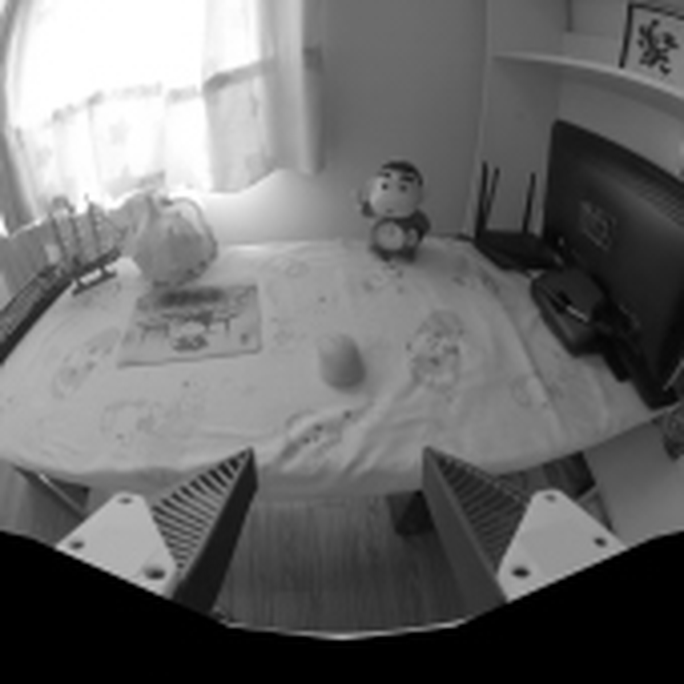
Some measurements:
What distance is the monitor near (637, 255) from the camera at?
39.4 centimetres.
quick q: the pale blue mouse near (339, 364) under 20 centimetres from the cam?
No.
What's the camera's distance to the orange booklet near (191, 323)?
59.4 centimetres.
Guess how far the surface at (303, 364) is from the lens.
53.6 centimetres.
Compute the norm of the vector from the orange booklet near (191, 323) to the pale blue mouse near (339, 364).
29.3 centimetres.
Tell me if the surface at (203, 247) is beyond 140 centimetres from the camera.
No.
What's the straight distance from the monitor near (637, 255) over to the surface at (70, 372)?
97.6 centimetres.
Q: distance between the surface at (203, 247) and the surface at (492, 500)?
76.2 centimetres.
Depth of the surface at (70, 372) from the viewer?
48.3 centimetres.
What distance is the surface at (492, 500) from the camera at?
10.4 centimetres.
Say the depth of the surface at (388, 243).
72.9 centimetres.
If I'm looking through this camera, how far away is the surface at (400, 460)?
42.0 centimetres.
